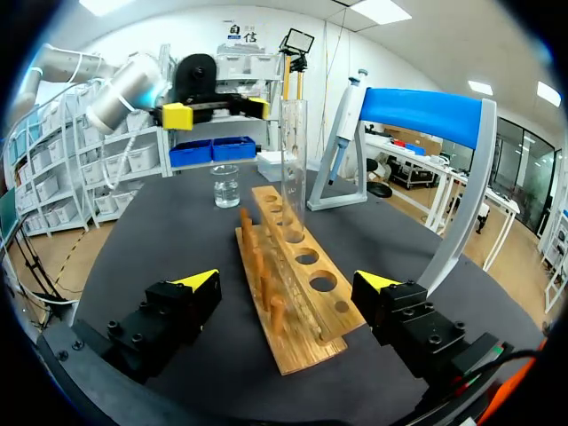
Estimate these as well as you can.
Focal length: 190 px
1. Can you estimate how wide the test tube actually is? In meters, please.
roughly 0.018 m
